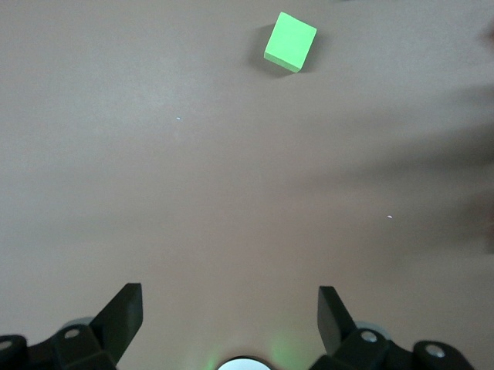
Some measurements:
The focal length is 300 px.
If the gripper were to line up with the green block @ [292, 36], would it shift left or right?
Right
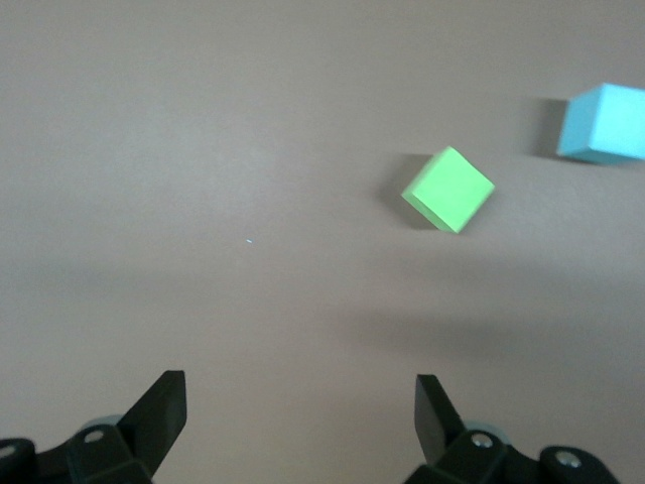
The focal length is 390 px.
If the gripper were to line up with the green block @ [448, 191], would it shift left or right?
Right
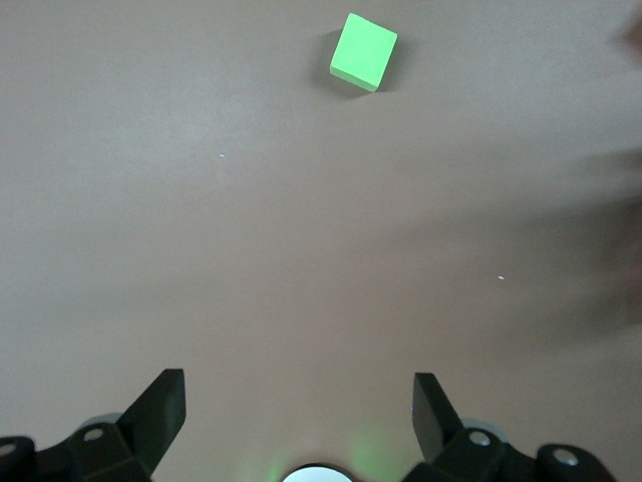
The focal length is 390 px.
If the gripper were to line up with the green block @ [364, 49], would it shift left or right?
Right
